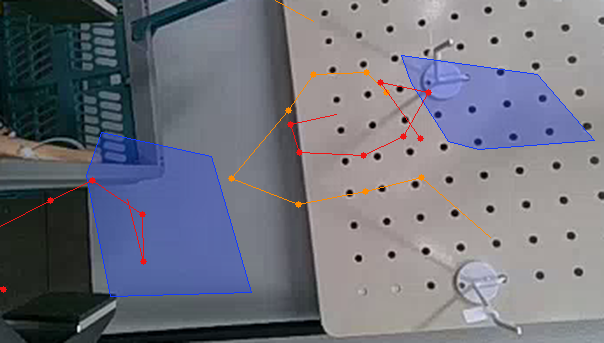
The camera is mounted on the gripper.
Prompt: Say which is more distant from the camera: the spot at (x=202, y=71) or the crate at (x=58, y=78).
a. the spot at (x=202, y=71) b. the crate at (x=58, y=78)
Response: a

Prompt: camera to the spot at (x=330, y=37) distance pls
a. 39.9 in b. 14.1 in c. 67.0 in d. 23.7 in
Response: b

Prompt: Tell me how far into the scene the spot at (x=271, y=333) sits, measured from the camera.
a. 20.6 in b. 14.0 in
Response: b

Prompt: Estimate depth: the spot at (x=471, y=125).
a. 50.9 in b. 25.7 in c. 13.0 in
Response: c

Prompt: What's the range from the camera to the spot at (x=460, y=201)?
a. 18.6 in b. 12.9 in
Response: b

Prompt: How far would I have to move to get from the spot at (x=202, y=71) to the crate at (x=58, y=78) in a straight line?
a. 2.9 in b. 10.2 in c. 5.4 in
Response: c

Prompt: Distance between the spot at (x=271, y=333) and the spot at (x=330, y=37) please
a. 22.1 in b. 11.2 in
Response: b

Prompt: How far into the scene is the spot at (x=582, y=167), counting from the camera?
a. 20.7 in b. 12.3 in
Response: b

